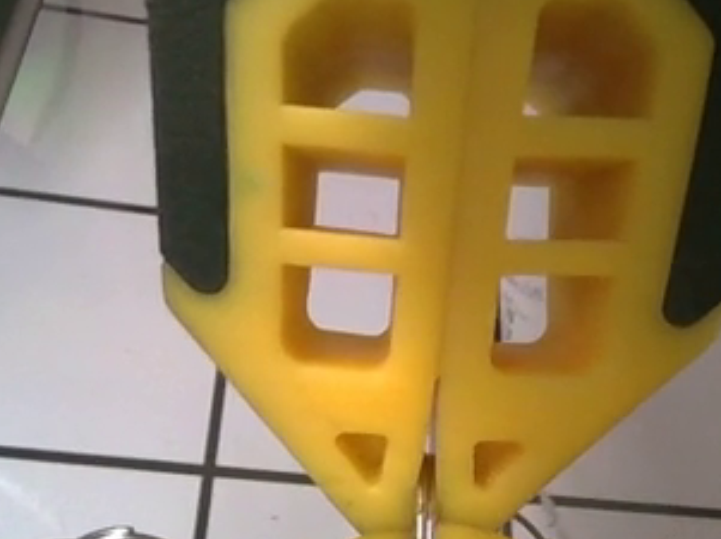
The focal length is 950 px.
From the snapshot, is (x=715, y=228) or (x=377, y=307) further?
(x=377, y=307)

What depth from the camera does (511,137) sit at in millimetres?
79

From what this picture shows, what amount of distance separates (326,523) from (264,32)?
0.253 meters

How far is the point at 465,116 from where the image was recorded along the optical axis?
7.8 centimetres

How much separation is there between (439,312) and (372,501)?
21mm

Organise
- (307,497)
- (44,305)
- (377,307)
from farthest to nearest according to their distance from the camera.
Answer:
(377,307), (44,305), (307,497)

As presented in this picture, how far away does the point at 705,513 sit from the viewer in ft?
1.090

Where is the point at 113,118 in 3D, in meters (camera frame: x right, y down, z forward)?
(-0.099, -0.061, 0.383)

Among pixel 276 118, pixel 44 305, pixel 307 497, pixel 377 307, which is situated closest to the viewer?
pixel 276 118

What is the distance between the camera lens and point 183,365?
33.1 centimetres

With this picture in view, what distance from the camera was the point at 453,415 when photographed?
8.9 centimetres

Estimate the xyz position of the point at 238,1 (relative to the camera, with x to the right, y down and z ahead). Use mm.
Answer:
(-10, -22, 76)

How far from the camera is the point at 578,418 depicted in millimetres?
89

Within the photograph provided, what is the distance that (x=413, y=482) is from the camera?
9.2cm

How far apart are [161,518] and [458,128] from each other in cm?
25.0

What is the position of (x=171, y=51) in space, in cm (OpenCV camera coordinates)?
(-1.5, -1.8, 7.7)

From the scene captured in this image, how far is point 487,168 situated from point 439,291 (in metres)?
0.012

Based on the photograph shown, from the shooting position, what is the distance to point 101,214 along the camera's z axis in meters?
0.358

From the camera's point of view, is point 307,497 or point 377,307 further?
point 377,307

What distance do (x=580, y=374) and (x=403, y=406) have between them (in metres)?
0.017

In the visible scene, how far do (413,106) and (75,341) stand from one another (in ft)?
0.895

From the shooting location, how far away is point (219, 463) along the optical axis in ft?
1.029
